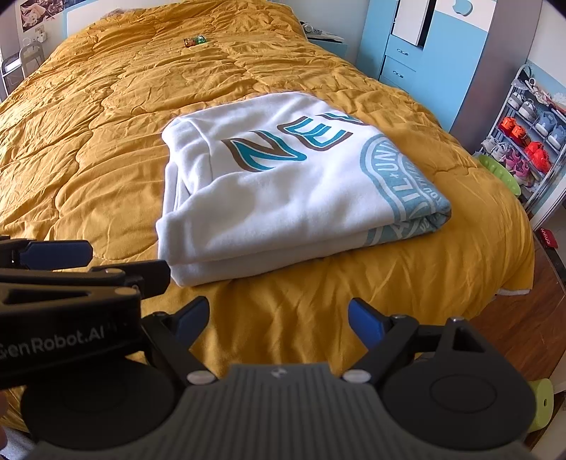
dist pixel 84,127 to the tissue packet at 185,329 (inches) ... Not in this picture
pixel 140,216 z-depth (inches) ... 8.7
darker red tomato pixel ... Darker red tomato not visible
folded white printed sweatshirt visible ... Yes
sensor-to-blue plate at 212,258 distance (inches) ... No blue plate in view
